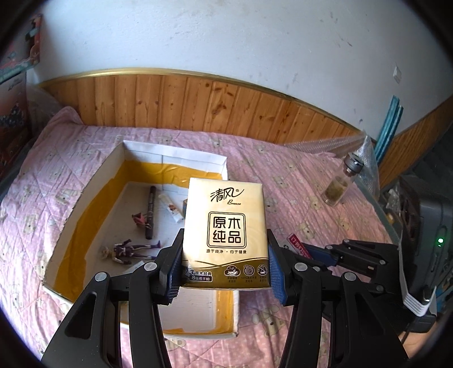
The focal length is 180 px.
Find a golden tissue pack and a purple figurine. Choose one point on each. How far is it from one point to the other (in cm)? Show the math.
Golden tissue pack: at (225, 237), depth ≈ 9.9 cm
Purple figurine: at (121, 250), depth ≈ 25.0 cm
Gap in the image plane ≈ 19.5 cm
Depth gap = 25.0 - 9.9 = 15.1 cm
Straight-line distance = √(gap in the image plane² + depth gap²) = √(19.5² + 15.1²) = 24.7 cm
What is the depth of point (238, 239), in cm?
9.9
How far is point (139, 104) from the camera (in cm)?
53.7
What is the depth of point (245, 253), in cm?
9.6
